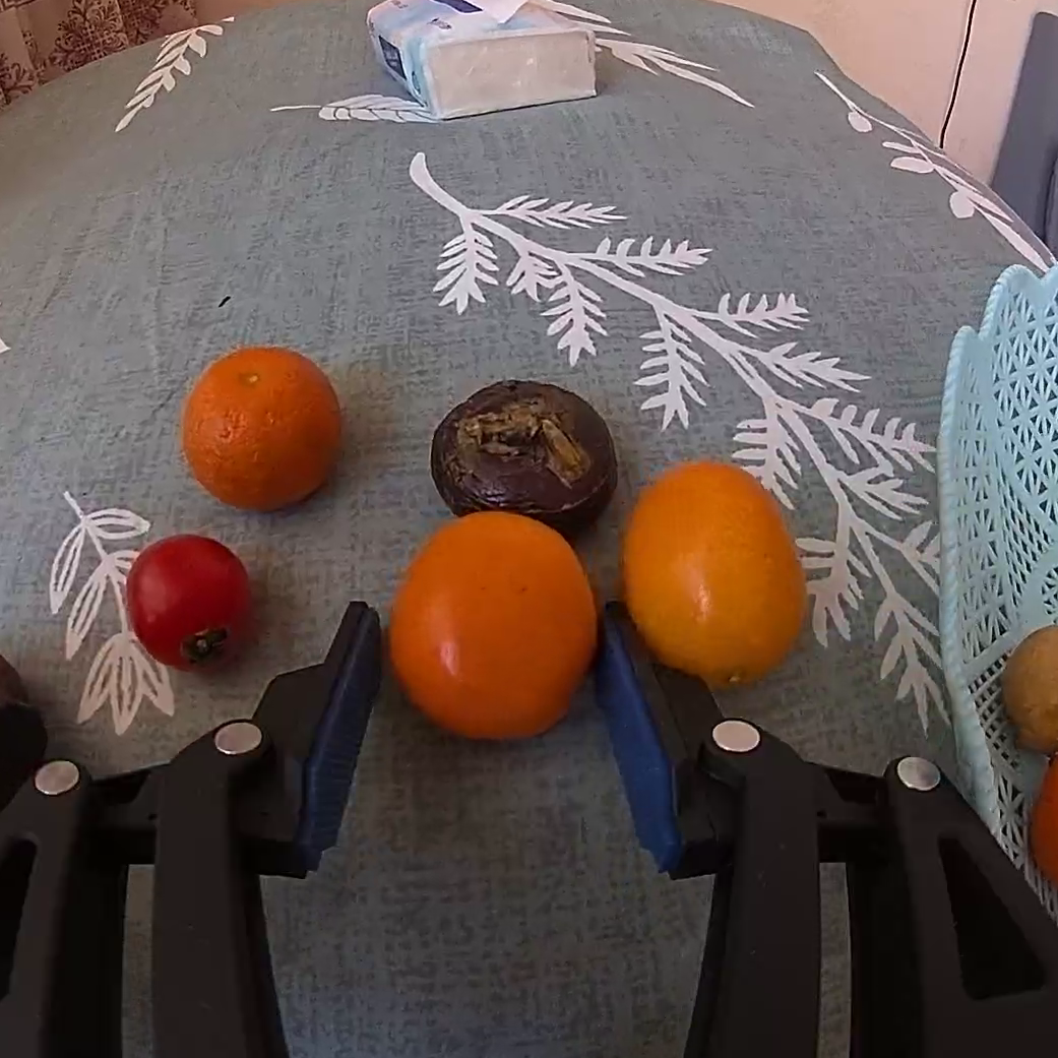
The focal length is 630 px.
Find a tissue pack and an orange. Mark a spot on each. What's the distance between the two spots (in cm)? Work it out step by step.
Tissue pack: at (462, 61), depth ~ 25.3 cm
Orange: at (490, 634), depth ~ 9.9 cm
Difference across the image ~ 21.9 cm
Depth difference = 25.3 - 9.9 = 15.4 cm
Total distance = sqrt(difference across the image**2 + depth difference**2) = sqrt(21.9**2 + 15.4**2) = 26.8 cm
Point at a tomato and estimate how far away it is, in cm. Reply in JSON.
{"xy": [185, 584], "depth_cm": 11.2}
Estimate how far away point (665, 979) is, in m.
0.080
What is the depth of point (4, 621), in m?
0.129
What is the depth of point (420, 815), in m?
0.104
